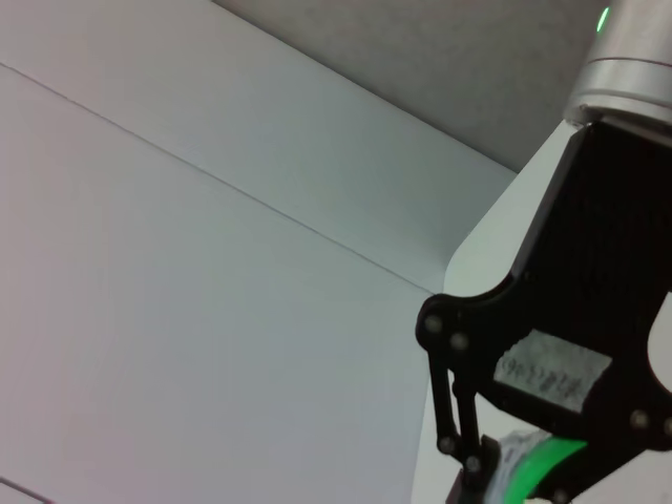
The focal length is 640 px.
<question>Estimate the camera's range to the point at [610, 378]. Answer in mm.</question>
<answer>159</answer>
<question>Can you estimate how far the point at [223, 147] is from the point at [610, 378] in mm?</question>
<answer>565</answer>
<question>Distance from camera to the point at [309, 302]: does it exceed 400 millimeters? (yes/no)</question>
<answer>Yes.</answer>
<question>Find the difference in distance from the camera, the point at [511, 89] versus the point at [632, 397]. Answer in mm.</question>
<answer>616</answer>
